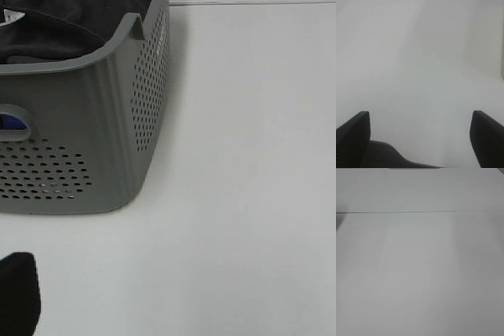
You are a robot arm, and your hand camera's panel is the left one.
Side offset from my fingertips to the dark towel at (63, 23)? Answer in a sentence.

Measured sideways from the fingers, the position of the dark towel at (63, 23) is 0.142 m to the left.

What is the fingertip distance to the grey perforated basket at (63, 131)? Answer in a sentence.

Measured from the fingertips, the grey perforated basket at (63, 131) is 0.237 m away.

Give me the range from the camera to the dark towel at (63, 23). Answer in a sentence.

The dark towel at (63, 23) has a depth from the camera of 0.441 m.

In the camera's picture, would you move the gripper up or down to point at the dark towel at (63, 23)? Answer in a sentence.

For the fingers to point right at the dark towel at (63, 23), the wrist-cam view says move up.

